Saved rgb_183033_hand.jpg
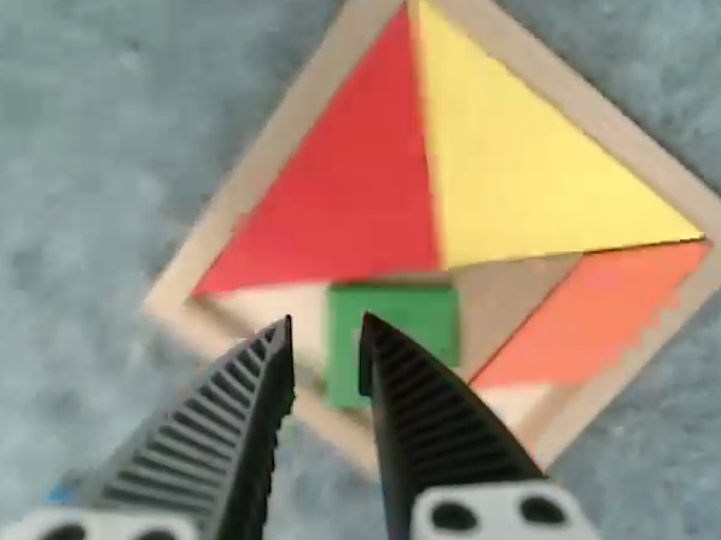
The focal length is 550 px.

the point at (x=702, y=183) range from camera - 15.0 centimeters.
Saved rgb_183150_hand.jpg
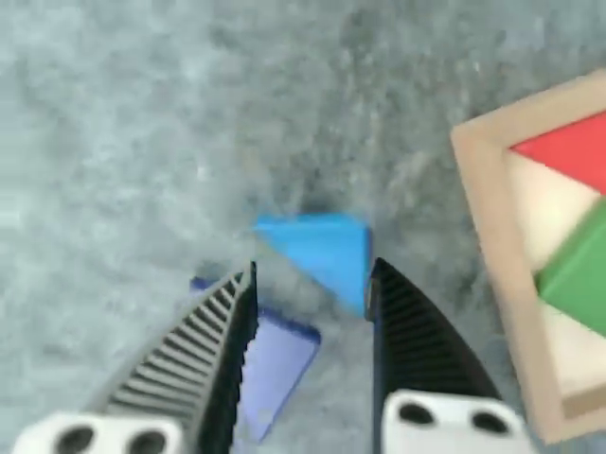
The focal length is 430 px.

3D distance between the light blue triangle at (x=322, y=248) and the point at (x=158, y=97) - 5.8 centimeters.
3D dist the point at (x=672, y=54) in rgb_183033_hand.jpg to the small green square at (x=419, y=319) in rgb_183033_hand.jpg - 9.3 centimeters.
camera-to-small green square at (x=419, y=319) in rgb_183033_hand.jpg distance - 15.2 centimeters.
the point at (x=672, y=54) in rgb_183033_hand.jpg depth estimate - 14.2 centimeters.
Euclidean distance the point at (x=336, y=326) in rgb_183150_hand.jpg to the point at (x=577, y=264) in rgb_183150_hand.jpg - 7.2 centimeters.
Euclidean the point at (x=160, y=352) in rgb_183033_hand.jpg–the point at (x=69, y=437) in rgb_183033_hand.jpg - 4.1 centimeters.
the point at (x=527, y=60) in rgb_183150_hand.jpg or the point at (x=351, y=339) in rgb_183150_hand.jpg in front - The point at (x=527, y=60) in rgb_183150_hand.jpg.
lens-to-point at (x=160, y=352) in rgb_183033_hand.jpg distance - 16.0 centimeters.
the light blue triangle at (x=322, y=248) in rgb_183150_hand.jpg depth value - 11.9 centimeters.
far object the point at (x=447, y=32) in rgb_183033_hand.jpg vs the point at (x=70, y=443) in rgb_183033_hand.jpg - The point at (x=70, y=443) in rgb_183033_hand.jpg.
